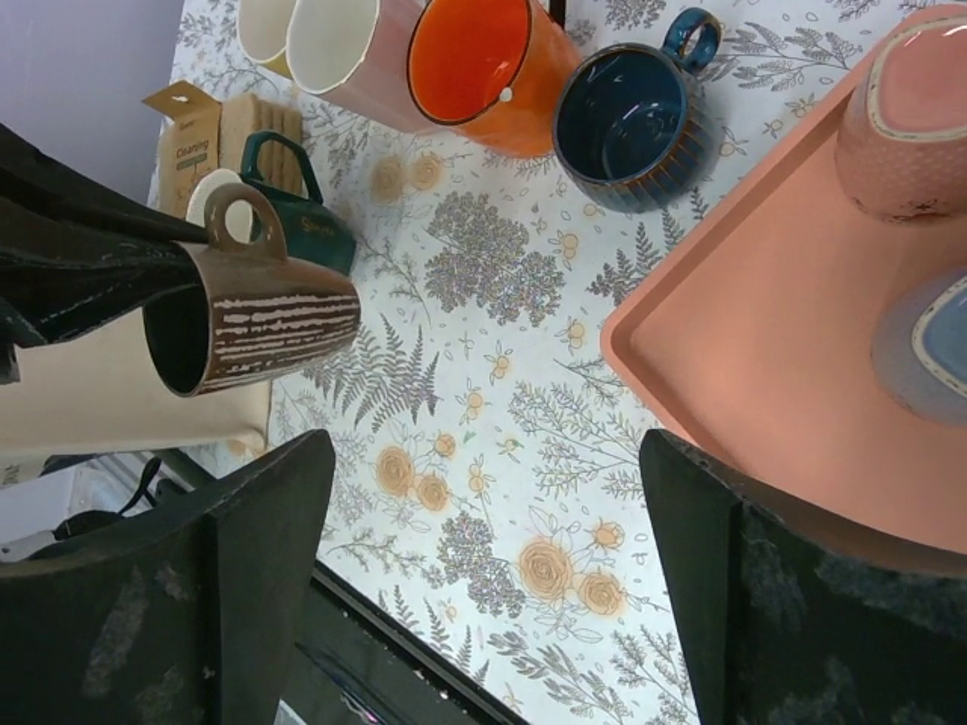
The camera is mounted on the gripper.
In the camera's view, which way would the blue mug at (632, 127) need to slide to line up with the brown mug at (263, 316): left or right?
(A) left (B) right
(A)
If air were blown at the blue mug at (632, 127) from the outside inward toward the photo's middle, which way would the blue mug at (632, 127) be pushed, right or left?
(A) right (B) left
(B)
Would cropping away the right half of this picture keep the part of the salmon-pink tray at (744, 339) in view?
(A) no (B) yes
(A)
